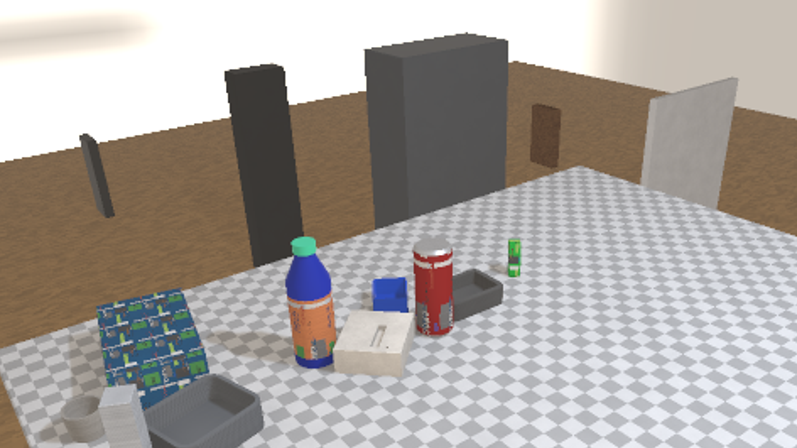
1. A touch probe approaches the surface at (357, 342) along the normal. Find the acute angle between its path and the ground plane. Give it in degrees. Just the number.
89
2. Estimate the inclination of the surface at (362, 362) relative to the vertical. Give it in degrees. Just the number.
0
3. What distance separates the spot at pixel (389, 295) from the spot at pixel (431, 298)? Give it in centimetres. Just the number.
16
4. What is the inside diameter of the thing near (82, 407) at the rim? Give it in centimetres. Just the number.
4
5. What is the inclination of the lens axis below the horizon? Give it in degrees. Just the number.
23
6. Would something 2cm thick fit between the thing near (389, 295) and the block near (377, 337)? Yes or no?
yes
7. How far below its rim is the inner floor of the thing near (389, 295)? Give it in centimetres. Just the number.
3
